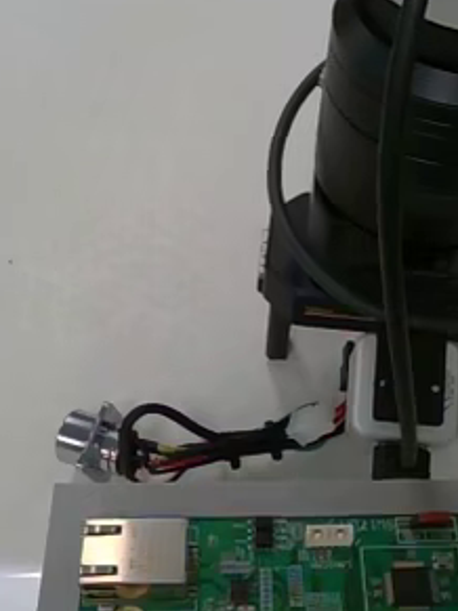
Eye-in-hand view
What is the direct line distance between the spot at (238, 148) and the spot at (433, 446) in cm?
28.0 centimeters
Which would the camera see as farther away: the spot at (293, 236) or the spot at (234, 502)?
the spot at (293, 236)
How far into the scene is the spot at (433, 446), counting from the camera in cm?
30.4 centimeters
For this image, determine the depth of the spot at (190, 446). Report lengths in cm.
38.2 centimeters
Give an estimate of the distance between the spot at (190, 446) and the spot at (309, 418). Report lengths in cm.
6.6 centimeters
